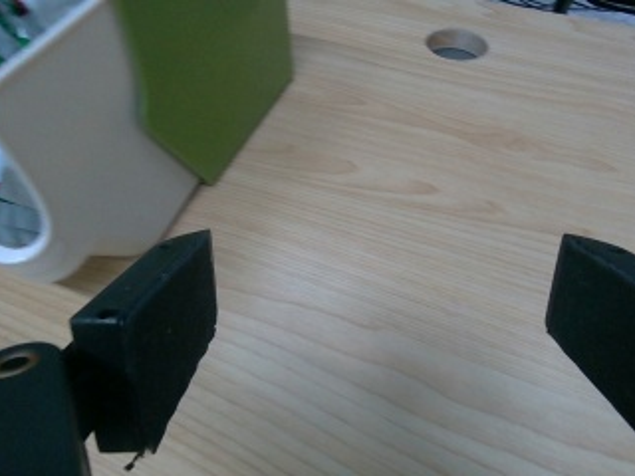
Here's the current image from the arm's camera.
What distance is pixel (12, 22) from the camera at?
7.0 inches
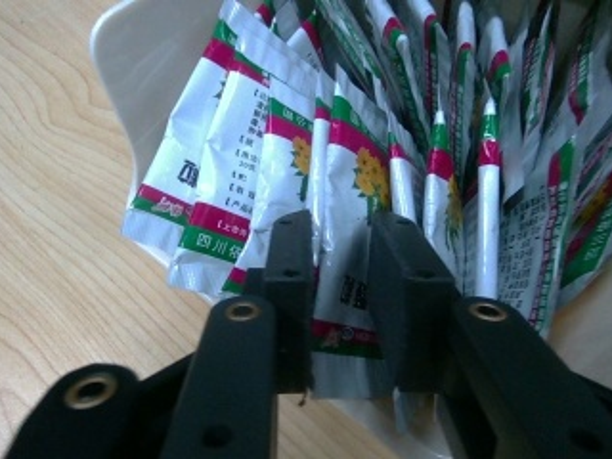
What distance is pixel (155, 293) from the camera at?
7.2 inches
